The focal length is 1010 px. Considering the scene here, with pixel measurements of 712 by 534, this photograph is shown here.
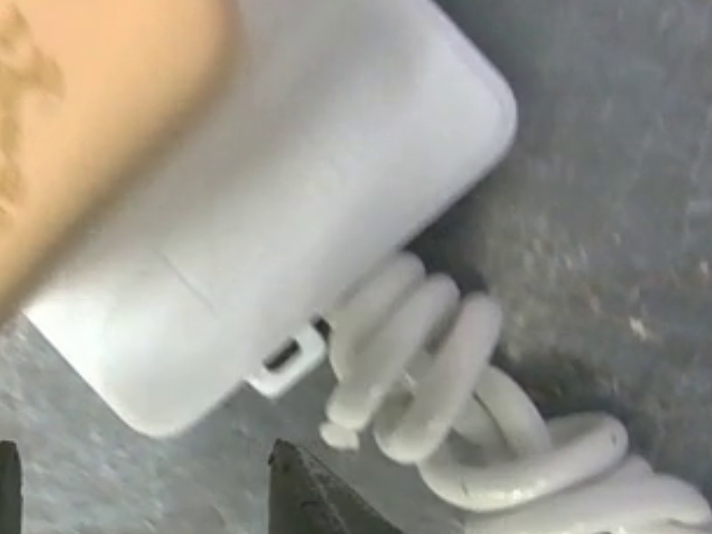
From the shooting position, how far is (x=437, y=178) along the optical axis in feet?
0.501

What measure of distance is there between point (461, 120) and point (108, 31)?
69 mm

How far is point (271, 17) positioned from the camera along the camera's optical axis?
0.149 m

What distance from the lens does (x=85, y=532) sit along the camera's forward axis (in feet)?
0.638

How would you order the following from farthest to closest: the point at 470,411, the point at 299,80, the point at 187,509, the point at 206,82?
the point at 187,509 → the point at 470,411 → the point at 299,80 → the point at 206,82

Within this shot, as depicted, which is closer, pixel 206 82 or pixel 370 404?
pixel 206 82

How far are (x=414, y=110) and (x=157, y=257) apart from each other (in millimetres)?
44

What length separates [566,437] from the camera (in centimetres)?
16.9

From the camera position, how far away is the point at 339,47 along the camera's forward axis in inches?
5.87

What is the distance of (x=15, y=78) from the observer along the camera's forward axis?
0.091 m

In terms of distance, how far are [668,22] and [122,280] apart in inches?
3.82

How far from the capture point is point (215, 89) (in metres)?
0.099

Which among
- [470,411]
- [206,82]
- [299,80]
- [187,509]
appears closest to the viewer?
[206,82]

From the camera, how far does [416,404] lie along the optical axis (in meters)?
0.158

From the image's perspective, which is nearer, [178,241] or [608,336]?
[178,241]

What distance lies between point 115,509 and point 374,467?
0.052m

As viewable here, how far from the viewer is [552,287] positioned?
0.184 metres

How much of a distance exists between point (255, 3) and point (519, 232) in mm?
63

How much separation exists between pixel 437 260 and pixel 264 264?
0.040 metres

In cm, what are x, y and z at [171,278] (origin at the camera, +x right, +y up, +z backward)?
(-2.9, -0.2, -15.5)

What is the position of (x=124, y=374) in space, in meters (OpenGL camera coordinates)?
(-0.037, -0.017, -0.159)

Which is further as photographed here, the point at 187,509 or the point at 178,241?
the point at 187,509

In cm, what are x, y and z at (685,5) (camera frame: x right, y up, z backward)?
(5.1, 4.1, -17.7)
